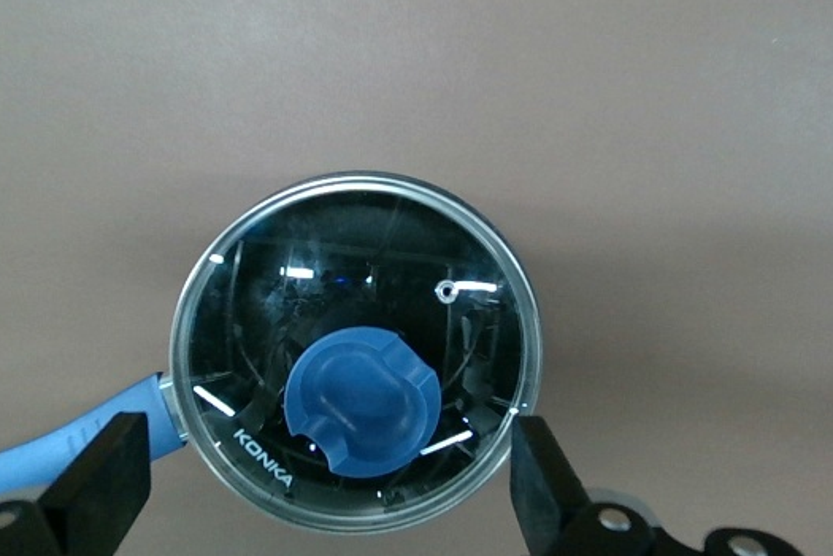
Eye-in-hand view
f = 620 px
The width across the blue knob located at (359, 402) works out to 6 cm.
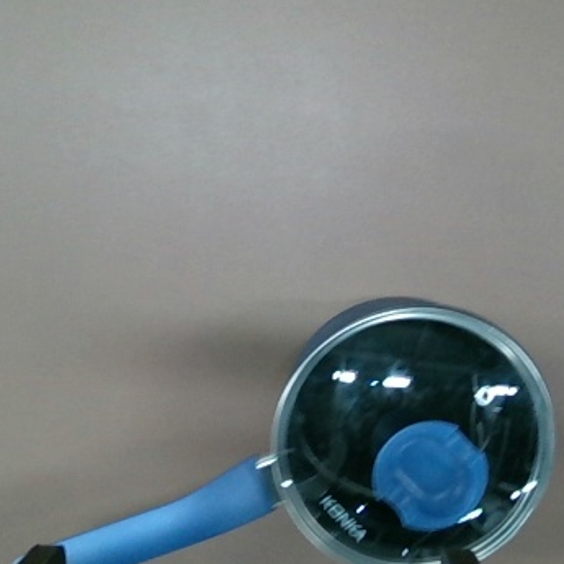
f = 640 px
The width across the lid located at (414, 440) works out to 17 cm.
